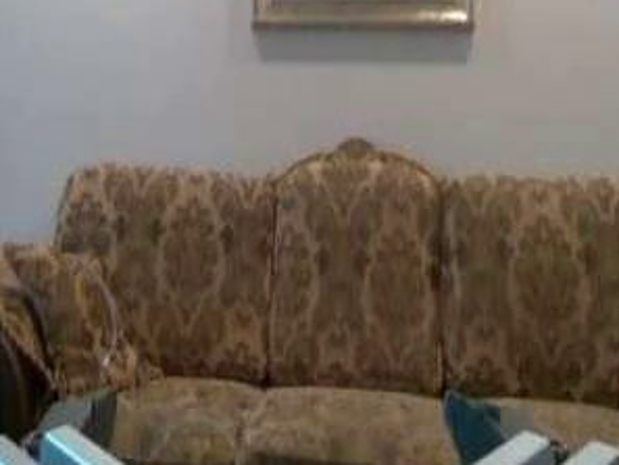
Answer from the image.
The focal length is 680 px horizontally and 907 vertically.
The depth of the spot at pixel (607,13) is 7.9 ft.
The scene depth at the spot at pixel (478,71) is 8.0 ft.
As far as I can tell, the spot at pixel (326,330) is 6.9 ft from the camera.
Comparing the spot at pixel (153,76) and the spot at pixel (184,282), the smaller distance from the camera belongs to the spot at pixel (184,282).
